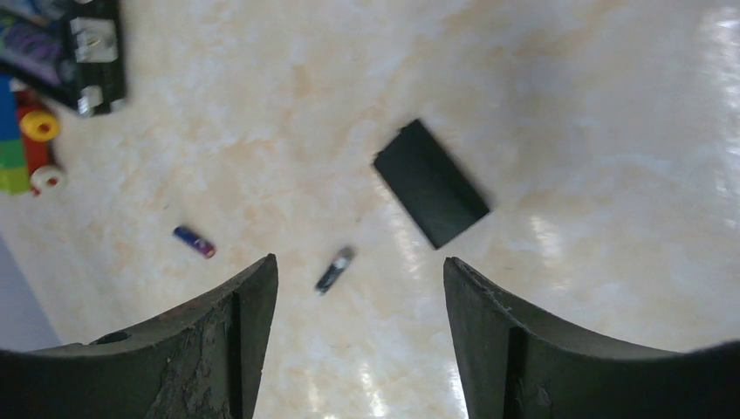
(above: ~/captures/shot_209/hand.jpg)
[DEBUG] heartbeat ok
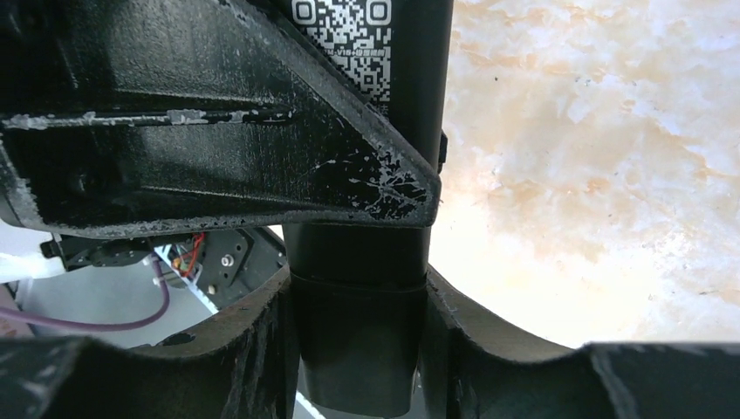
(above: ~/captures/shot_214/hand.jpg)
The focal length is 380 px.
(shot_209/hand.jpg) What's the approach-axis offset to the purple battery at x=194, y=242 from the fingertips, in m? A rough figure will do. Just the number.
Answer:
0.11
